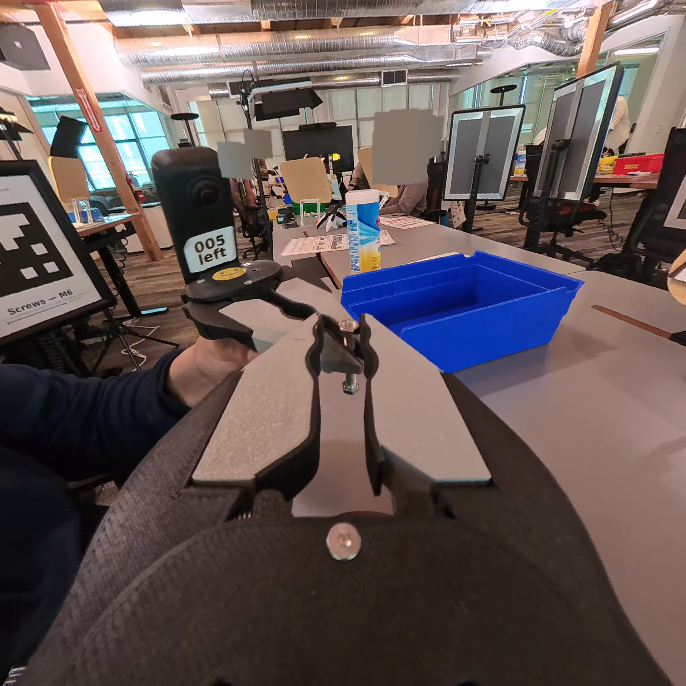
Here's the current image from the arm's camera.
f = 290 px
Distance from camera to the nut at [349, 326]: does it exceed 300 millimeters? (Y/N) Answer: N.
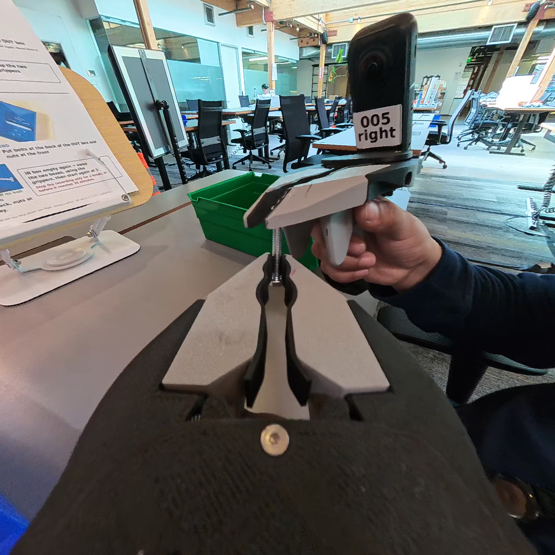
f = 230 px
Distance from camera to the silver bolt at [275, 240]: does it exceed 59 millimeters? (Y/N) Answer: Y.
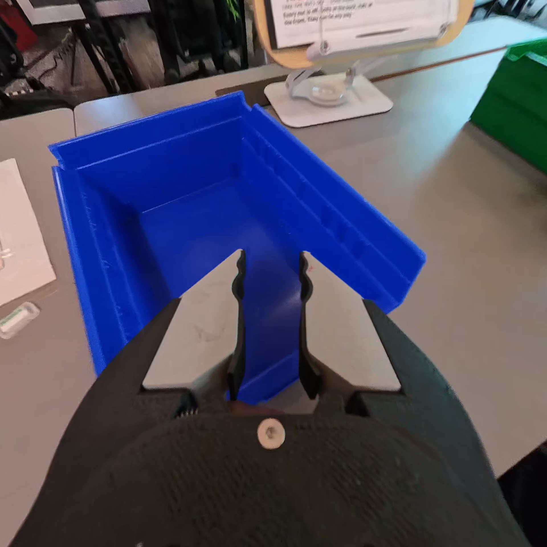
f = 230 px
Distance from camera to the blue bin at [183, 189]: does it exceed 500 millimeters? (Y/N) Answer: N.
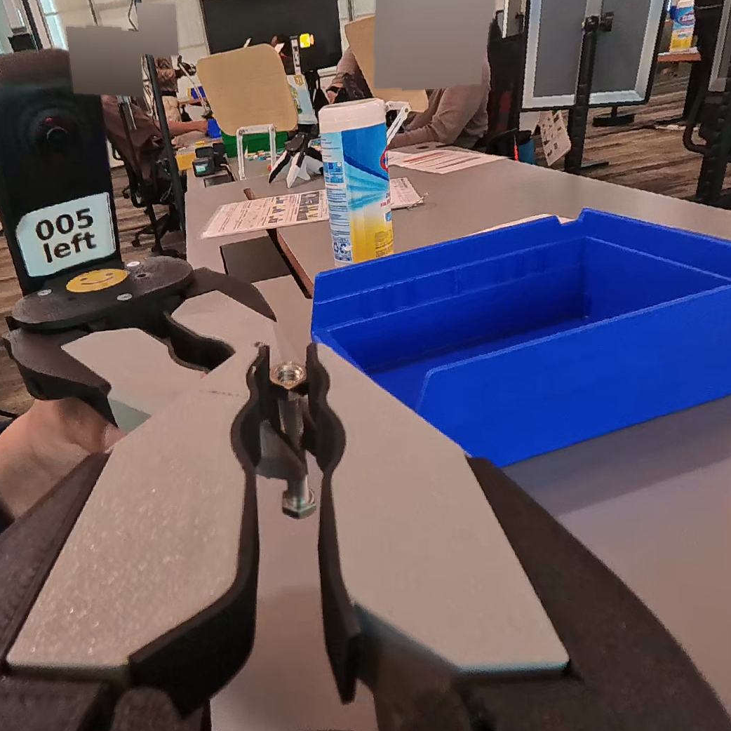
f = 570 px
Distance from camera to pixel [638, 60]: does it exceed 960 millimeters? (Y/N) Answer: Y.
